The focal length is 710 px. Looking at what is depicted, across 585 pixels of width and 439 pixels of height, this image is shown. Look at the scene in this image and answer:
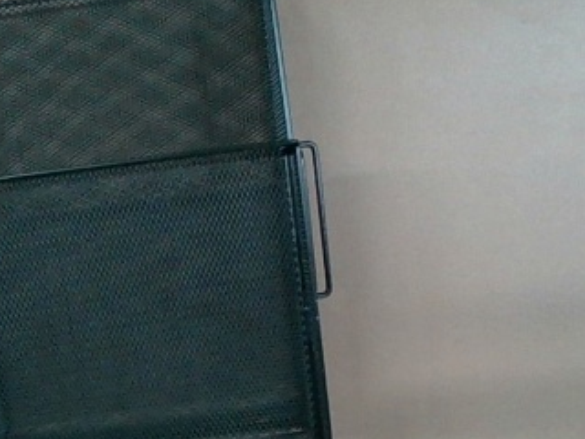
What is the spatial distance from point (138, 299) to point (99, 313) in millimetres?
32

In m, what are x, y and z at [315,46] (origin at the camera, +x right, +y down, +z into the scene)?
(0.015, -0.126, 0.545)

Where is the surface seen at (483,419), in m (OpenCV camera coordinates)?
(0.153, 0.162, 0.574)

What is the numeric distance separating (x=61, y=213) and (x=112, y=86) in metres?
0.102

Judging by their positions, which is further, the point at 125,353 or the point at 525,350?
the point at 525,350

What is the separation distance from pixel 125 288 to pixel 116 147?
10.7 centimetres

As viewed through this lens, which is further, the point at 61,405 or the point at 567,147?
the point at 567,147

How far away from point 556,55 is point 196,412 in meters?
0.383

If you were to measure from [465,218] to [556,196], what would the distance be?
2.83 inches

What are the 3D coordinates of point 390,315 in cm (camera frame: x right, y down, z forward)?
(7.5, 7.6, 56.2)

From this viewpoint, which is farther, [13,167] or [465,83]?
[465,83]

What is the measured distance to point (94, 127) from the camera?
20.81 inches

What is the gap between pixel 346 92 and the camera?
54.9cm

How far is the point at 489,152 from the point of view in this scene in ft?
1.849

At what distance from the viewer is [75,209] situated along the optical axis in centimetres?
52.2

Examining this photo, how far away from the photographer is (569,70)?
56.7 cm

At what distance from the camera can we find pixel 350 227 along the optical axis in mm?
555

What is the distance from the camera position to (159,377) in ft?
1.764

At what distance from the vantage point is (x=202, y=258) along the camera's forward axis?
0.537 metres

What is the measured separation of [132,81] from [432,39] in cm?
22.4

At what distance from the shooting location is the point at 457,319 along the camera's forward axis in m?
0.568
